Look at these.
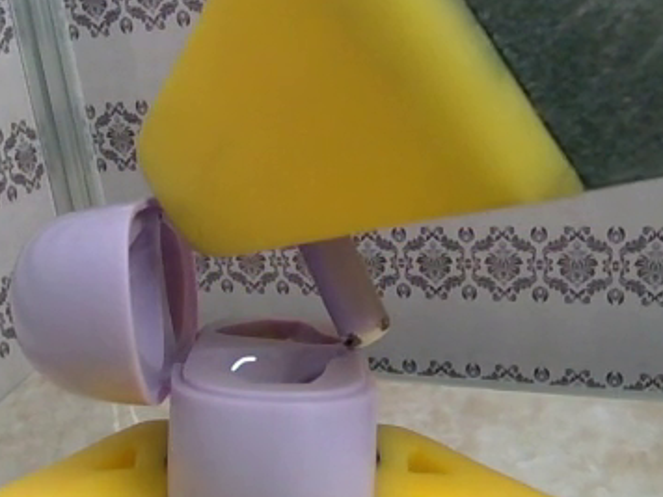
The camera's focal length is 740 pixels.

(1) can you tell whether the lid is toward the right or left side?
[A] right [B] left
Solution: B
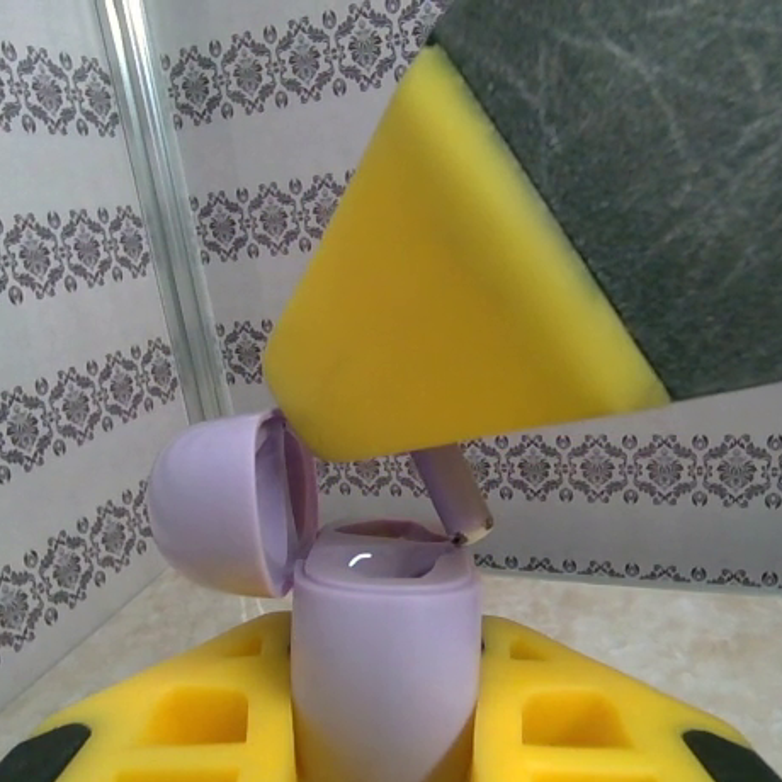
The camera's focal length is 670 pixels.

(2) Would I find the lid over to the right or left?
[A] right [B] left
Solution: B
